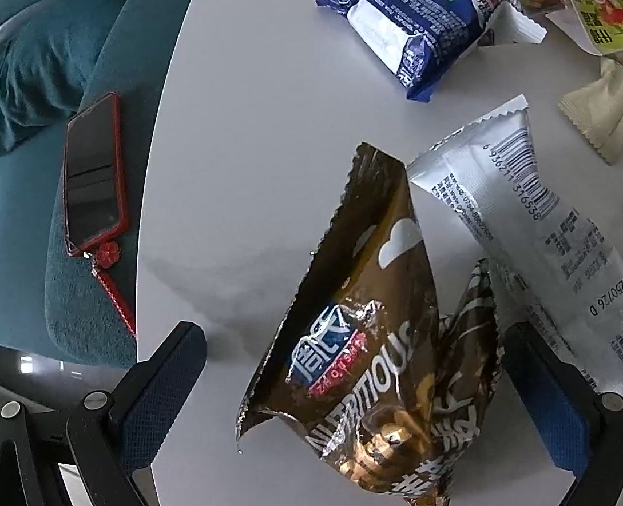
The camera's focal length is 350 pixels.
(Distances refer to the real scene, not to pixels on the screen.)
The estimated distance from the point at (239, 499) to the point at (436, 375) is 0.092 metres.
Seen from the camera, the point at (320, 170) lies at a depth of 0.127 metres.
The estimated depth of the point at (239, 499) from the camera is 0.103 metres.
